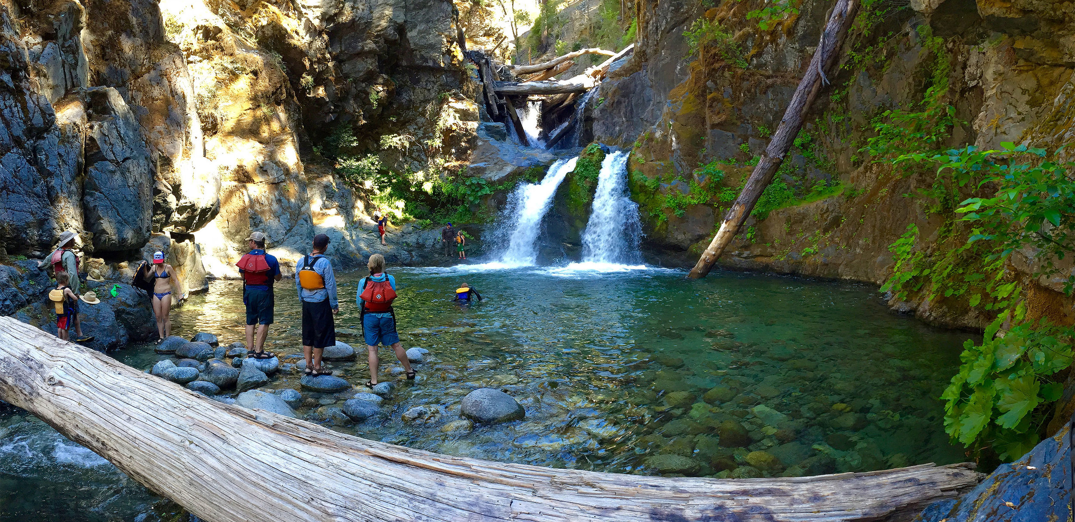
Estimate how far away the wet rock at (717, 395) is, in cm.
587.5
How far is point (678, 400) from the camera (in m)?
5.80
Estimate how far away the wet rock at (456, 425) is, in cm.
523.0
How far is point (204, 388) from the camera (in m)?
5.90
